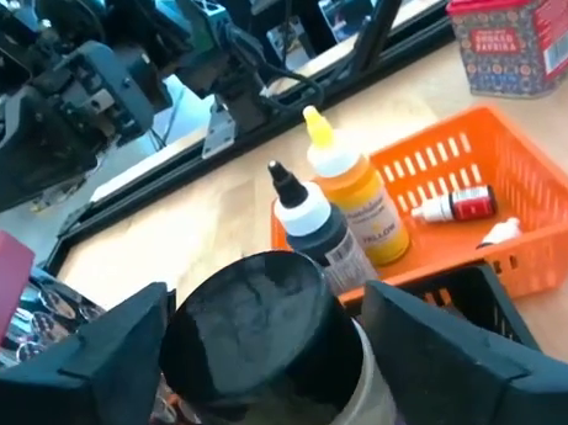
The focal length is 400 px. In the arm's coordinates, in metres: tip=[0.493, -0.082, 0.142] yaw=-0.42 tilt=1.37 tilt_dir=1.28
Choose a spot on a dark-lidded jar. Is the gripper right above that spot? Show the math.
Dark-lidded jar: at (263, 333)
Where the gripper would land: below the picture
Gap right in the picture ≈ 0.003 m
Gap up in the picture ≈ -0.023 m, ignoring height (the point only appears above the landing spot because of the viewpoint)
Picture right, in the arm's axes = (cos(yaw), sin(yaw)) = (cos(-0.42), sin(-0.42)) = (0.913, -0.408)
Picture up, in the arm's axes = (-sin(yaw), cos(yaw)) = (0.408, 0.913)
Move = gap right × picture right + gap up × picture up = 0.003 × (0.913, -0.408) + (-0.023) × (0.408, 0.913) = (-0.007, -0.022) m
Target = tip + move = (0.493, -0.082) + (-0.007, -0.022) = (0.486, -0.104) m
Length of the move = √((-0.007)² + (-0.022)²) = 0.023 m
Lined up (within 0.02 m)? 0.023 ≥ 0.02, so no
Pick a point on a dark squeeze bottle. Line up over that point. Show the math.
Dark squeeze bottle: at (314, 228)
Where the gripper would land: below the picture
Gap right in the picture ≈ 0.008 m
Gap up in the picture ≈ 0.091 m
Picture right, in the arm's axes = (cos(yaw), sin(yaw)) = (cos(-0.42), sin(-0.42)) = (0.913, -0.408)
Picture up, in the arm's axes = (-sin(yaw), cos(yaw)) = (0.408, 0.913)
Move = gap right × picture right + gap up × picture up = 0.008 × (0.913, -0.408) + 0.091 × (0.408, 0.913) = (0.044, 0.080) m
Target = tip + move = (0.493, -0.082) + (0.044, 0.080) = (0.537, -0.002) m
Length of the move = √(0.044² + 0.080²) = 0.091 m
Lined up before the move (within 0.02 m)? 0.091 ≥ 0.02, so no
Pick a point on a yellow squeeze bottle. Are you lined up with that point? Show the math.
Yellow squeeze bottle: at (360, 198)
Where the gripper would land: below the picture
Gap right in the picture ≈ 0.037 m
Gap up in the picture ≈ 0.124 m
Picture right, in the arm's axes = (cos(yaw), sin(yaw)) = (cos(-0.42), sin(-0.42)) = (0.913, -0.408)
Picture up, in the arm's axes = (-sin(yaw), cos(yaw)) = (0.408, 0.913)
Move = gap right × picture right + gap up × picture up = 0.037 × (0.913, -0.408) + 0.124 × (0.408, 0.913) = (0.084, 0.098) m
Target = tip + move = (0.493, -0.082) + (0.084, 0.098) = (0.577, 0.016) m
Length of the move = √(0.084² + 0.098²) = 0.129 m
Lined up (within 0.02 m)? 0.129 ≥ 0.02, so no
